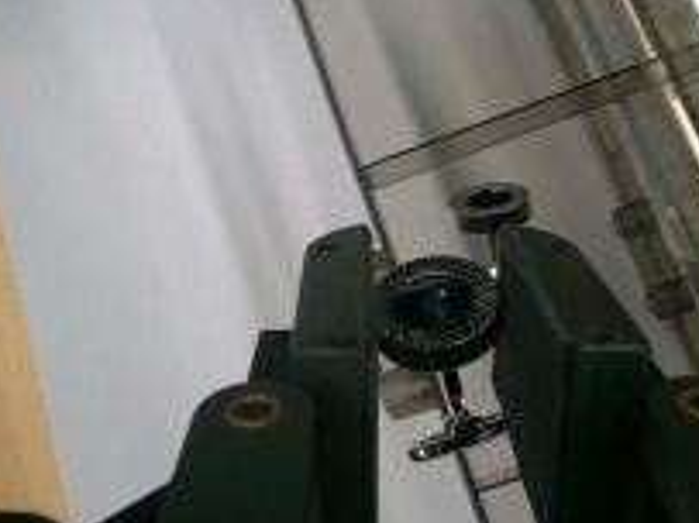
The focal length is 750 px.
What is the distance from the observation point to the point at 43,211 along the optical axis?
260 millimetres

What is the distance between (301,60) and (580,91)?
9.5 cm

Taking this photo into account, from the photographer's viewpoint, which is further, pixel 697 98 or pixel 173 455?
pixel 173 455

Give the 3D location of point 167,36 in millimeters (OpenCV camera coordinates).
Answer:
(-65, -81, 266)

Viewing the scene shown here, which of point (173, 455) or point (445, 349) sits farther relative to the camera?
point (173, 455)

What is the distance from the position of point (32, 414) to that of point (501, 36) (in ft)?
0.692

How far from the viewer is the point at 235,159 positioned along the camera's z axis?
0.256 meters

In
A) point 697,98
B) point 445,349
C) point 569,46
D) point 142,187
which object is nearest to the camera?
point 445,349

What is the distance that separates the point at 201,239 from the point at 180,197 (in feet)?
0.054

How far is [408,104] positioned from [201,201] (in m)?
0.077

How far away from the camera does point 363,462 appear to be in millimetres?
77

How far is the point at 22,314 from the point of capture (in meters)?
0.277

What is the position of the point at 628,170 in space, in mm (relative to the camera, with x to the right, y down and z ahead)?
(87, -28, 229)

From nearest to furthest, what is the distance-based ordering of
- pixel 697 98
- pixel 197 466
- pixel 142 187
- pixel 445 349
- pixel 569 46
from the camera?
pixel 197 466 < pixel 445 349 < pixel 697 98 < pixel 569 46 < pixel 142 187

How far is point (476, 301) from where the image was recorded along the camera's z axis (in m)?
0.097

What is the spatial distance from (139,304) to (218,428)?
0.630 ft

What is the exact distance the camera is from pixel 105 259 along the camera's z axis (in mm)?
255

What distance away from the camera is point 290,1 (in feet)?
0.863

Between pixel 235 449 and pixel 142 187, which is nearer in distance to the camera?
pixel 235 449

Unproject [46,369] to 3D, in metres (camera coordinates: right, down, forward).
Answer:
(-0.100, 0.036, 0.251)

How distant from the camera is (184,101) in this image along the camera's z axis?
261 mm

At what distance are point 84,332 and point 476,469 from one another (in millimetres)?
135

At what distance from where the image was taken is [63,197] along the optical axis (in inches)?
10.25
